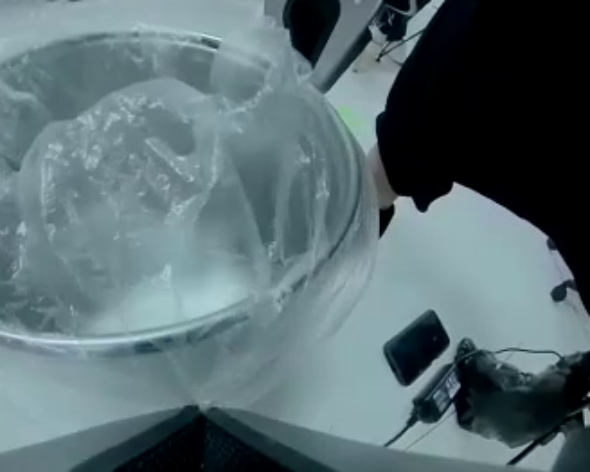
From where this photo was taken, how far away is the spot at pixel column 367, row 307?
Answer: about 49.7cm
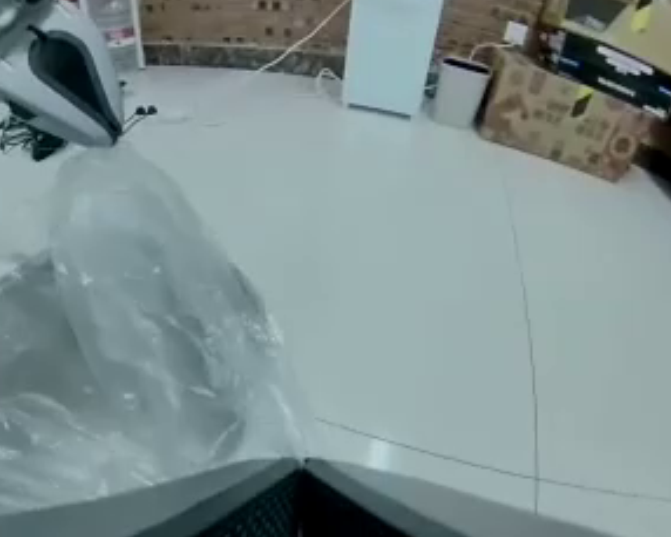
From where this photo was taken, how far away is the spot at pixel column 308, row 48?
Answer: about 157.9cm
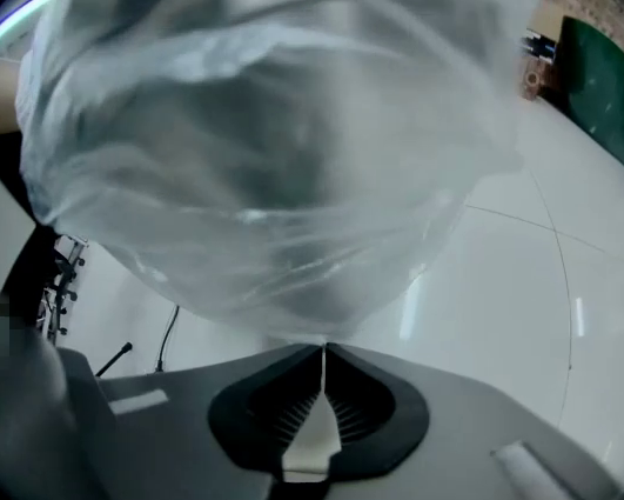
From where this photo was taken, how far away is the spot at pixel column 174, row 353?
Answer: about 29.9cm
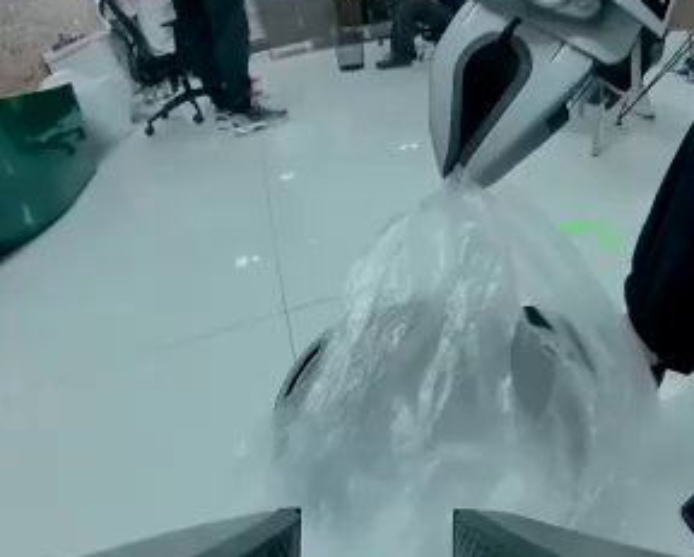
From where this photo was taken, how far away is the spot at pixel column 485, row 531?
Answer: about 7.6cm
